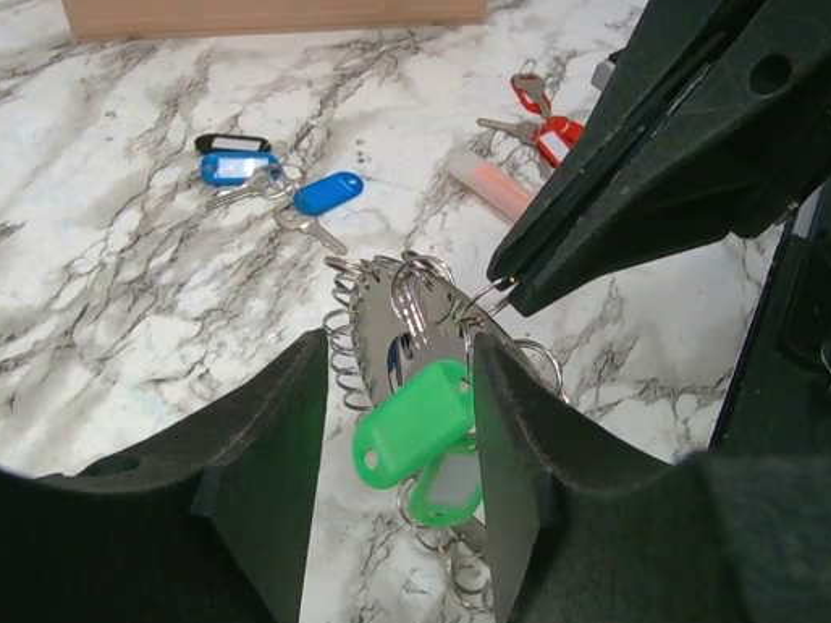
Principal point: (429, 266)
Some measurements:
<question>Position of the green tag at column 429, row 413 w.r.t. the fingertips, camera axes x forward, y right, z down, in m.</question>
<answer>(0.028, 0.007, 0.022)</answer>
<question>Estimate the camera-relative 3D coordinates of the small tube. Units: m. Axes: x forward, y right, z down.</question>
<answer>(0.399, 0.052, -0.043)</answer>
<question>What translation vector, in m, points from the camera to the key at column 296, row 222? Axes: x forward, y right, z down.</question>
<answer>(0.378, -0.079, -0.026)</answer>
